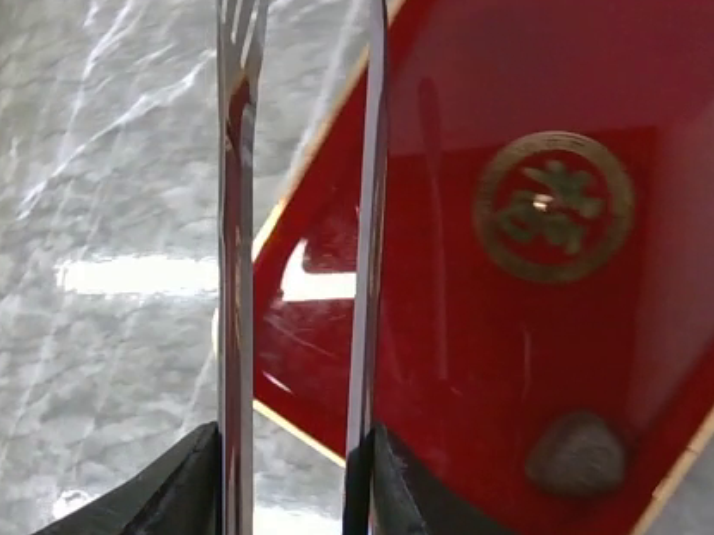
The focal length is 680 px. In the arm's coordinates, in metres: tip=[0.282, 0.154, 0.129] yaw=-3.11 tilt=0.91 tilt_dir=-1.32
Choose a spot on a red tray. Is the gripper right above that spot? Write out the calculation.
Red tray: at (623, 83)
Going straight down, the gripper lands at: (387, 409)
Offset right in the picture ≈ 0.086 m
Offset up in the picture ≈ 0.118 m
Picture right, in the arm's axes = (cos(yaw), sin(yaw)) = (cos(-3.11), sin(-3.11)) = (-1.000, -0.032)
Picture up, in the arm's axes = (-sin(yaw), cos(yaw)) = (0.032, -1.000)
Move = offset right × picture right + offset up × picture up = 0.086 × (-1.000, -0.032) + 0.118 × (0.032, -1.000) = (-0.082, -0.121) m
New position = tip + move = (0.282, 0.154) + (-0.082, -0.121) = (0.200, 0.033) m
Distance to move = √((-0.082)² + (-0.121)²) = 0.146 m
Lined up (within 0.02 m)? 0.146 ≥ 0.02, so no
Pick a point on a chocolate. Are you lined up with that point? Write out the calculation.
Chocolate: at (577, 458)
Going straight down, the gripper lands at: (387, 409)
Offset right in the picture ≈ 0.069 m
Offset up in the picture ≈ -0.015 m
Picture right, in the arm's axes = (cos(yaw), sin(yaw)) = (cos(-3.11), sin(-3.11)) = (-1.000, -0.032)
Picture up, in the arm's axes = (-sin(yaw), cos(yaw)) = (0.032, -1.000)
Move = offset right × picture right + offset up × picture up = 0.069 × (-1.000, -0.032) + (-0.015) × (0.032, -1.000) = (-0.069, 0.013) m
New position = tip + move = (0.282, 0.154) + (-0.069, 0.013) = (0.213, 0.167) m
Distance to move = √((-0.069)² + 0.013²) = 0.070 m
Lined up (within 0.02 m)? 0.070 ≥ 0.02, so no
